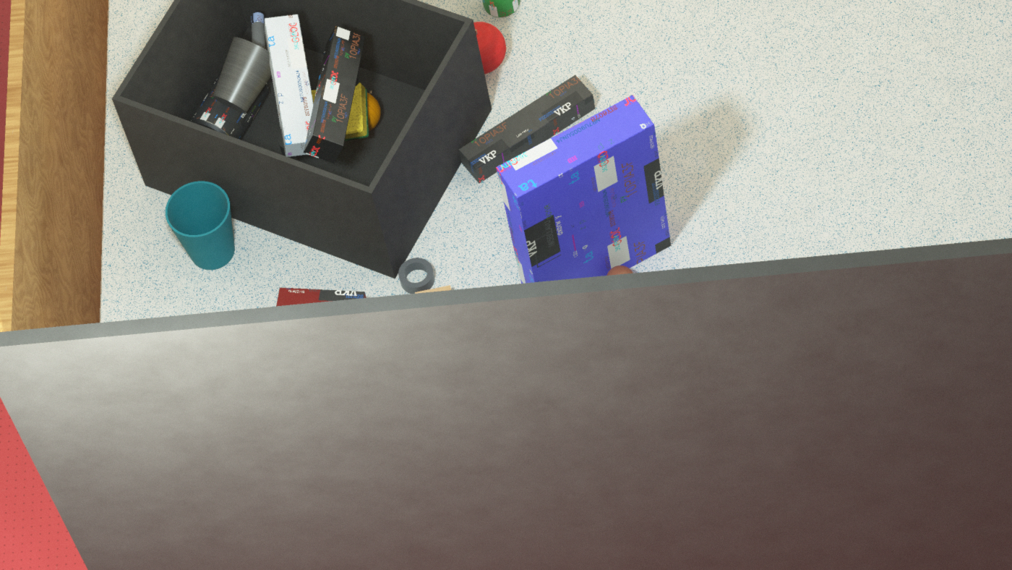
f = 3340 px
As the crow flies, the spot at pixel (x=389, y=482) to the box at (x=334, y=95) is 0.58 m.
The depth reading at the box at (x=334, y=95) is 4.50 m.
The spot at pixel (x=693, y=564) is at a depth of 4.47 m.
